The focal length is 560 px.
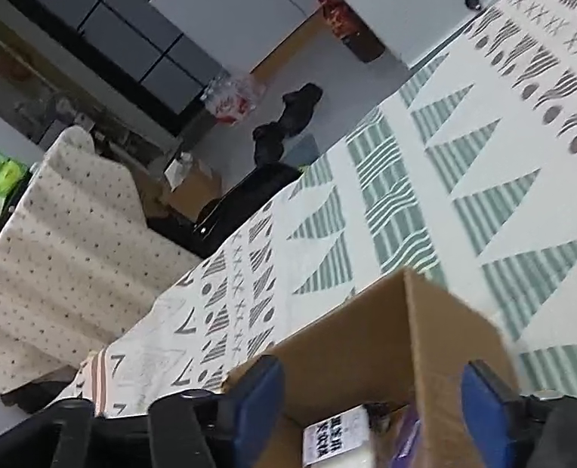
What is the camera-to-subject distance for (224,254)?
0.707m

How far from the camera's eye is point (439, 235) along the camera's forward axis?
0.412m

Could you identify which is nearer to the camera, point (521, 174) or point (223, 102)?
point (521, 174)

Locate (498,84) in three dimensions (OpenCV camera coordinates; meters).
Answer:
(0.181, -0.133, 0.459)

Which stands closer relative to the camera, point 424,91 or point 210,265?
point 424,91

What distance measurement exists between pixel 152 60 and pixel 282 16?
987mm

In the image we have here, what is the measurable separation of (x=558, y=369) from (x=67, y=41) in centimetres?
339.8

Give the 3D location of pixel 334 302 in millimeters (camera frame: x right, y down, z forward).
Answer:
(39, 58, 479)

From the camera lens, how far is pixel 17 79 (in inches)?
119.57

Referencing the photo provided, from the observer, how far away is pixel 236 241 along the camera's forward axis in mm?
706

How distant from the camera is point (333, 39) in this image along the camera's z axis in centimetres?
230.5

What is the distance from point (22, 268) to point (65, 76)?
8.562ft

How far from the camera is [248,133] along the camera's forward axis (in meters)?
2.420

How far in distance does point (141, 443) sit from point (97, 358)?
849mm

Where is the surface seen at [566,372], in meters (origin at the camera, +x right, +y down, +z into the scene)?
(0.141, 0.073, 0.260)

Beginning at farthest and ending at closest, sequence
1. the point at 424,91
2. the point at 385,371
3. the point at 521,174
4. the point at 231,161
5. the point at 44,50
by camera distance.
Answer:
the point at 44,50, the point at 231,161, the point at 424,91, the point at 521,174, the point at 385,371

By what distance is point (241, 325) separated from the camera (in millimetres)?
588

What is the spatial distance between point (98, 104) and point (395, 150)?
303.6 cm

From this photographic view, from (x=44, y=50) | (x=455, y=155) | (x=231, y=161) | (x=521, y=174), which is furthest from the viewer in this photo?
(x=44, y=50)

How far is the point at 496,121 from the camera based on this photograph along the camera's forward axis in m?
0.433

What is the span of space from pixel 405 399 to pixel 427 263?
0.390 ft

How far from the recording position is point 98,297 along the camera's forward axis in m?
0.980

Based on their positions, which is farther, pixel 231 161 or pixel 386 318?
pixel 231 161
